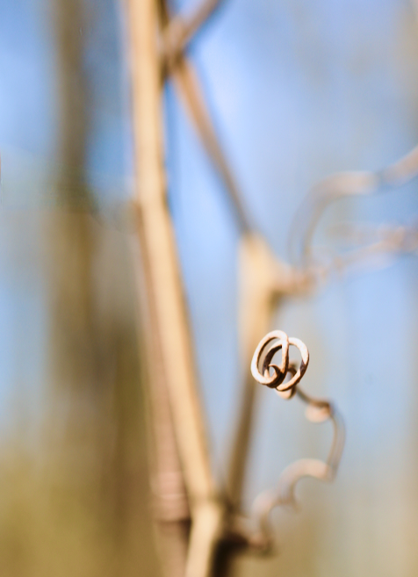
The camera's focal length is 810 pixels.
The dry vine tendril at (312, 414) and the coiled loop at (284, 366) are 33 mm apart.
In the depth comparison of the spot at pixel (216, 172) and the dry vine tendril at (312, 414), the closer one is the dry vine tendril at (312, 414).
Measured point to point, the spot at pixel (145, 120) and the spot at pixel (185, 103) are 14 mm apart.
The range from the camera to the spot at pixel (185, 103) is 168 mm.
